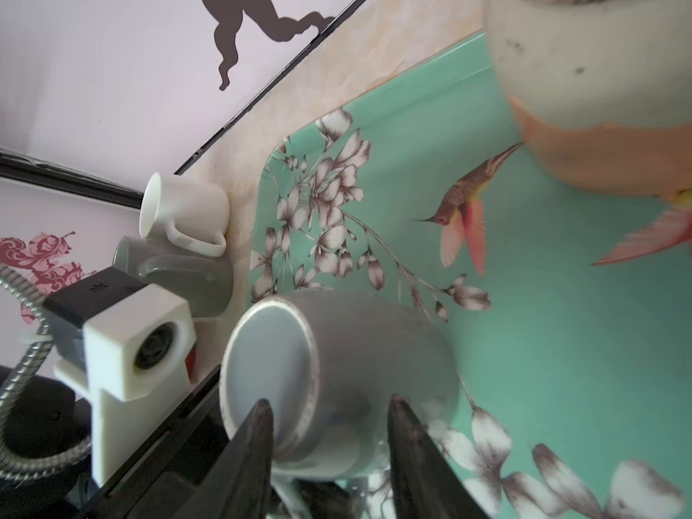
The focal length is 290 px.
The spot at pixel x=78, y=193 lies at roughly 0.61 m from the camera.
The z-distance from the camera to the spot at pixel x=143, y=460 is 0.13 m.
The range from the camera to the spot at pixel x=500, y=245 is 0.17 m.
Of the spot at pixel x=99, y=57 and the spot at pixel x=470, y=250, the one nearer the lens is the spot at pixel x=470, y=250.
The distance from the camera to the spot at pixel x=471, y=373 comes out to 0.17 m.
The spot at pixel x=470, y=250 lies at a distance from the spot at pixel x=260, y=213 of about 0.22 m.
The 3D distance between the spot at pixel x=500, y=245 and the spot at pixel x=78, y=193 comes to 0.82 m.
